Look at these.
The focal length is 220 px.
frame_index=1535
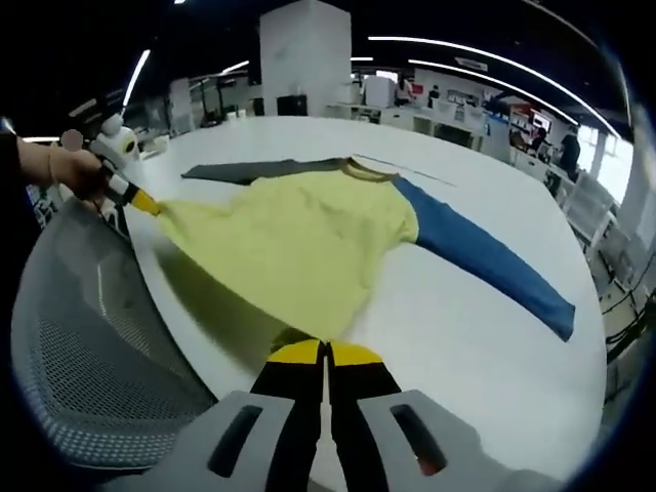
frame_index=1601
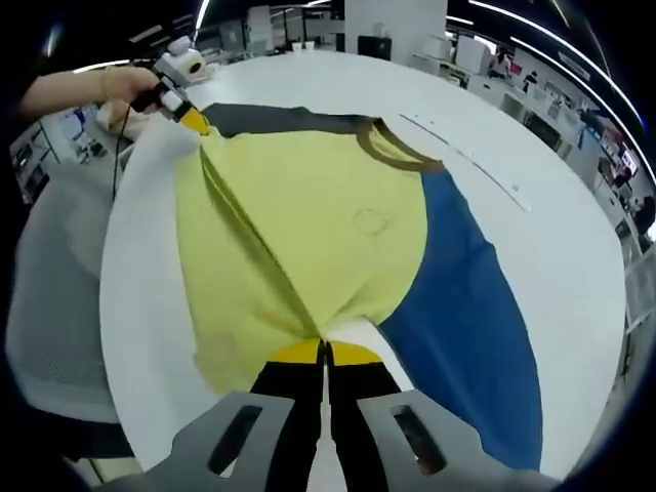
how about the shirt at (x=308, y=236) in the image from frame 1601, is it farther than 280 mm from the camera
nope
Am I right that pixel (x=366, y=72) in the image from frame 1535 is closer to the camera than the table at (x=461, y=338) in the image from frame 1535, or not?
nope
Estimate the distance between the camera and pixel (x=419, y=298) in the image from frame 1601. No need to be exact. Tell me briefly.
152 mm or so.
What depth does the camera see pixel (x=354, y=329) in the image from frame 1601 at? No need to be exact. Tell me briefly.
I'd estimate 147 mm.
